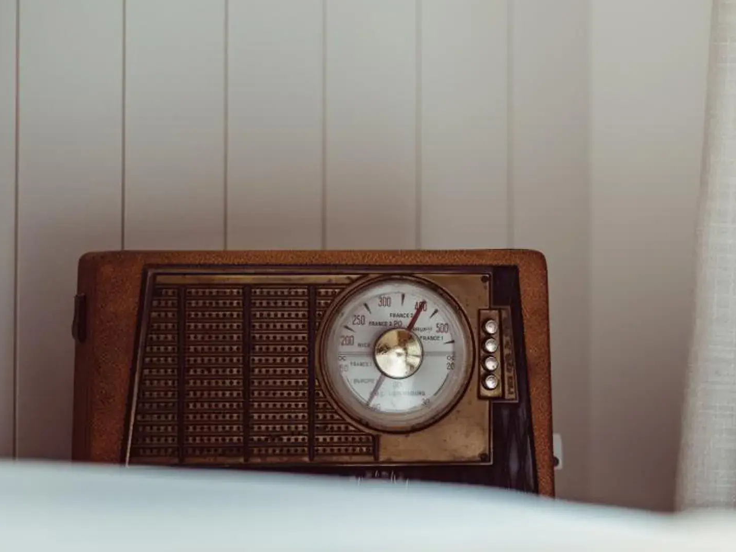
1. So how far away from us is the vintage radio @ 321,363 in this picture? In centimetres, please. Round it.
approximately 125 centimetres
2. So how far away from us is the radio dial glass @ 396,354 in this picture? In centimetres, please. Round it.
approximately 127 centimetres
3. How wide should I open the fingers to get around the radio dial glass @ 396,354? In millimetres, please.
approximately 83 millimetres
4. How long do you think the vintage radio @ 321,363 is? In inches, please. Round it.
approximately 10 inches
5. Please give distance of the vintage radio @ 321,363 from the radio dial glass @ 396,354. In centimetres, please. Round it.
approximately 4 centimetres
